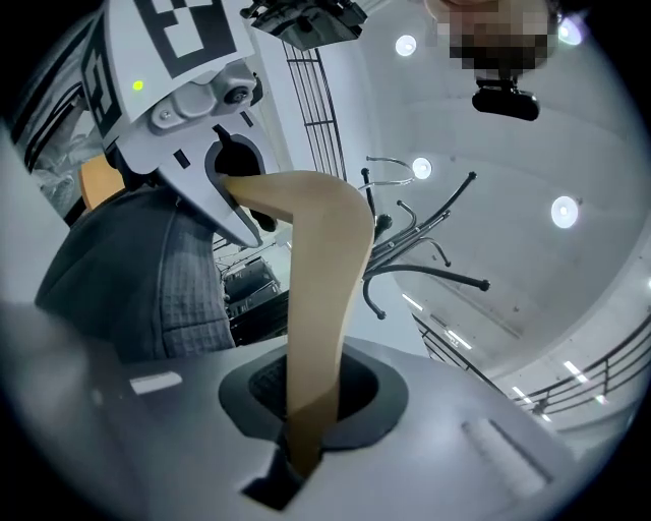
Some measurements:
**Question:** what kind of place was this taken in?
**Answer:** It's indoors, in a bright white room with round ceiling lights and dark railings.

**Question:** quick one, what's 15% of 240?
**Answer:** 15% of 240 is 36.

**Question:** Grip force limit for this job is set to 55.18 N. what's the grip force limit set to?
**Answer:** 55.18 N

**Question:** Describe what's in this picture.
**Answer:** A fisheye view shows a gripper holding a curved tan piece, with a second gripper carrying black-and-white markers, a coat stand, and a person whose face is pixelated in a bright white room.

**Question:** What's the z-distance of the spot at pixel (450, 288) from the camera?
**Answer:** 14 feet

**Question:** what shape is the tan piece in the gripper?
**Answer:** curved, like a bent hook

